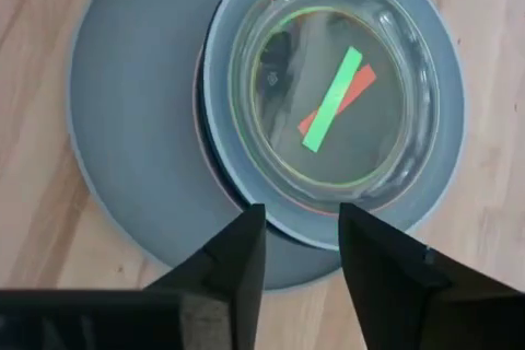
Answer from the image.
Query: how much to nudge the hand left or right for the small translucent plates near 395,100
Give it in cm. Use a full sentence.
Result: The lateral shift required before the jaws line up with the small translucent plates near 395,100 is 8.1 centimetres to the right.
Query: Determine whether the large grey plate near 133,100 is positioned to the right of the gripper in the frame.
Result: No
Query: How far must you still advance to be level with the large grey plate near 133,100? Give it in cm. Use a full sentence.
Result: Depth-wise, along the approach, the large grey plate near 133,100 lies in front of the fingers by 12.1 centimetres.
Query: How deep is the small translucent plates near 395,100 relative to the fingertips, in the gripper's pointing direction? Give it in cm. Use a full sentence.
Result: Ignoring sideways offset, the small translucent plates near 395,100 is ahead of the fingertips along the tool axis by 15.3 centimetres.
